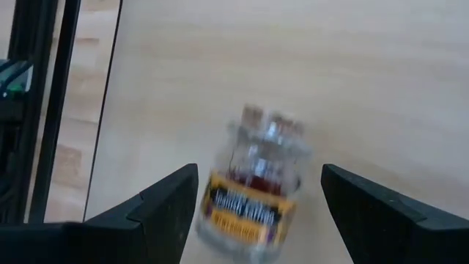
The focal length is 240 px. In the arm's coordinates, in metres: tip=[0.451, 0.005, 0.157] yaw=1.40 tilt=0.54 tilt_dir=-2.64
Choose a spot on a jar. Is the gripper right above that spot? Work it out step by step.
Jar: at (248, 205)
Where the gripper would land: (261, 173)
Gap right in the picture: about -0.001 m
Gap up in the picture: about -0.010 m
Picture right, in the arm's axes = (cos(yaw), sin(yaw)) = (cos(1.40), sin(1.40)) = (0.170, 0.985)
Picture up, in the arm's axes = (-sin(yaw), cos(yaw)) = (-0.985, 0.170)
Move = gap right * picture right + gap up * picture up = -0.001 * (0.170, 0.985) + (-0.010) * (-0.985, 0.170) = (0.010, -0.003) m
New position = tip + move = (0.451, 0.005) + (0.010, -0.003) = (0.461, 0.002) m
Length of the move = sqrt(0.010^2 + (-0.003)^2) = 0.010 m
Lined up (within 0.02 m)? 0.010 < 0.02, so yes
